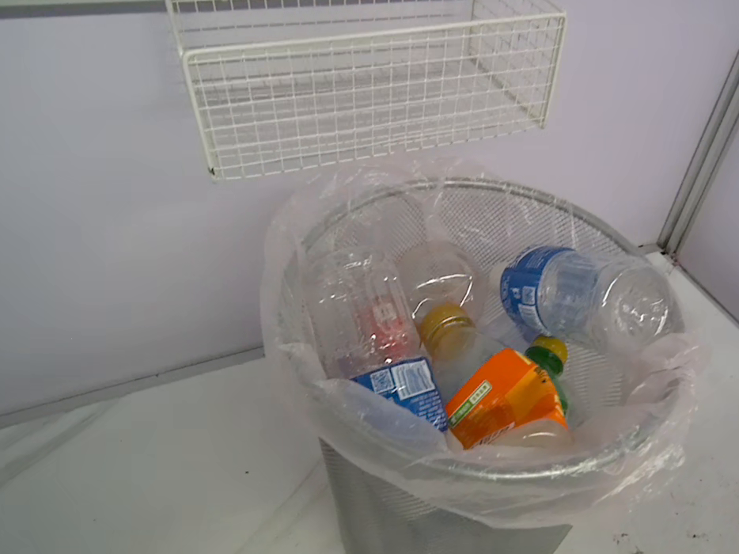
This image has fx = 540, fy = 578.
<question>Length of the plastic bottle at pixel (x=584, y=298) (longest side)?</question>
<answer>Roughly 125 mm</answer>
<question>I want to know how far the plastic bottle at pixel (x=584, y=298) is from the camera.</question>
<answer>Roughly 391 mm</answer>
